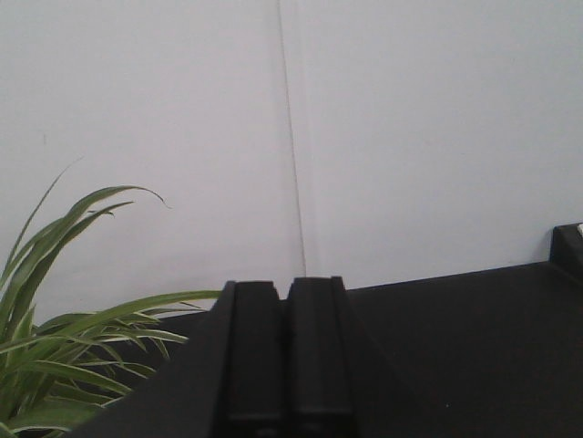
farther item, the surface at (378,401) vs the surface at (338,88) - The surface at (338,88).
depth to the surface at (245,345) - 0.093 meters.
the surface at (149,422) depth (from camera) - 0.065 meters.
